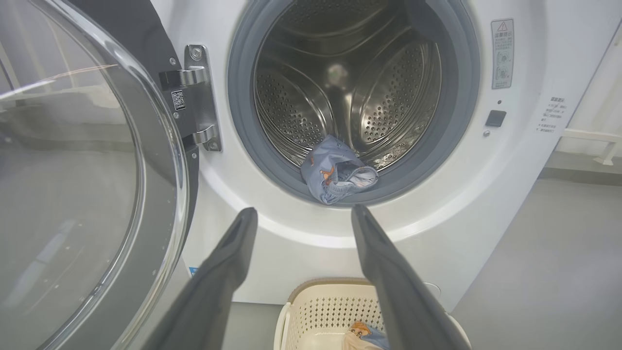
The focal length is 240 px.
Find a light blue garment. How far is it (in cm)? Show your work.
Location: (337, 176)
Edge pixels: (309, 153), (355, 192)
Span in the image = √((355 - 309)² + (192 - 153)²) = 60 px
Real span ≈ 10.5 cm
Distance from the camera = focal length × real span / span in the image = 240 × 10.5 / 60 = 42.0 cm
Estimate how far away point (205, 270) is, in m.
0.072
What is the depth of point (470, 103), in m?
0.316
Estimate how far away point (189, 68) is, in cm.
30.4
